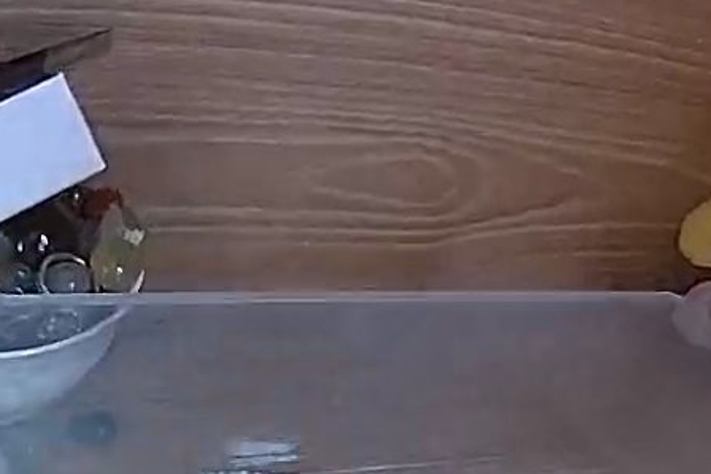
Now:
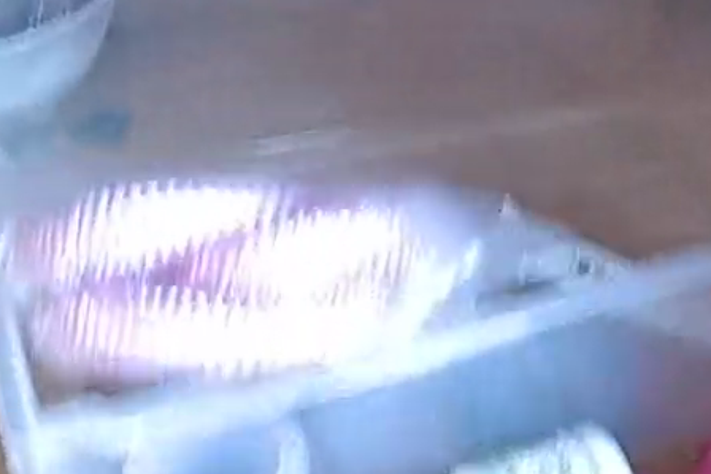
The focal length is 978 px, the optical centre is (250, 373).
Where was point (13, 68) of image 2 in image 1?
[20, 372]
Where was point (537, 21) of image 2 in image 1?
[524, 383]
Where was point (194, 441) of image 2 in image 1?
out of view
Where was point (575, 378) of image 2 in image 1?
out of view
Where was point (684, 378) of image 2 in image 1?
out of view
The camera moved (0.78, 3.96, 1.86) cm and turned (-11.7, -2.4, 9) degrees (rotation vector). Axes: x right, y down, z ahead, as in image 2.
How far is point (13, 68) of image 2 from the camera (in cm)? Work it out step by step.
Same point in image 1: (20, 372)
Lens distortion: too large to triangulate
Estimated depth ~ 27.0 cm
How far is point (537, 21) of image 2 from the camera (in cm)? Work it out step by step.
Same point in image 1: (524, 383)
Lens distortion: too large to triangulate
Estimated depth ~ 31.0 cm
